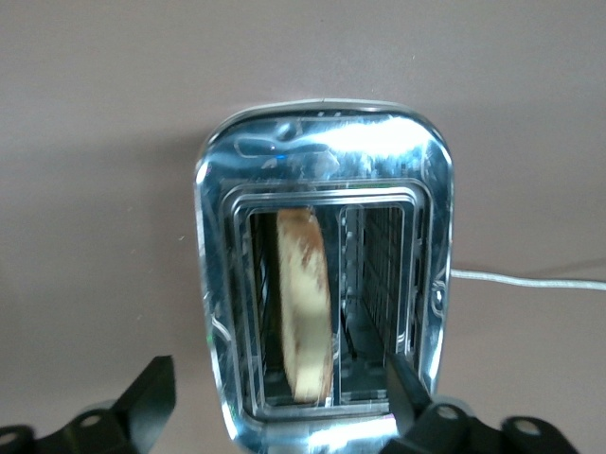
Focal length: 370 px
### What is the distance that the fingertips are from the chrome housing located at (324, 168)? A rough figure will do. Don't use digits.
ten centimetres

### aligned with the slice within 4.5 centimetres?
yes

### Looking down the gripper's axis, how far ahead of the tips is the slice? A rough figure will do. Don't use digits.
three centimetres

